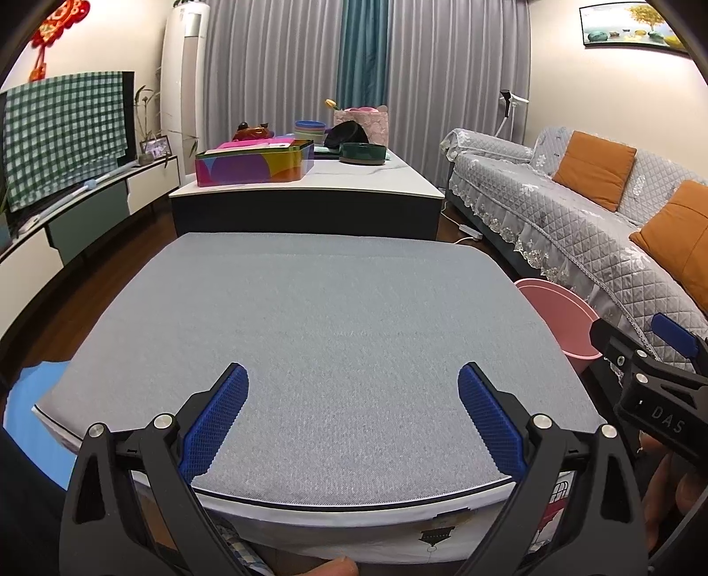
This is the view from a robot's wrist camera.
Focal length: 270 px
Operator: Tell me how far into the scene the spot at x=368, y=457 sits, measured from the camera. (in cm) Return JSON.
Robot: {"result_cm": 19.9}
Operator: Which is the more faraway one, the spot at x=339, y=119 or the spot at x=158, y=179? Return JSON.
Robot: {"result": "spot at x=158, y=179"}
Operator: Which lies at a shorter distance from the camera: the spot at x=459, y=179 or the spot at x=206, y=384? Return JSON.
Robot: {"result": "spot at x=206, y=384"}
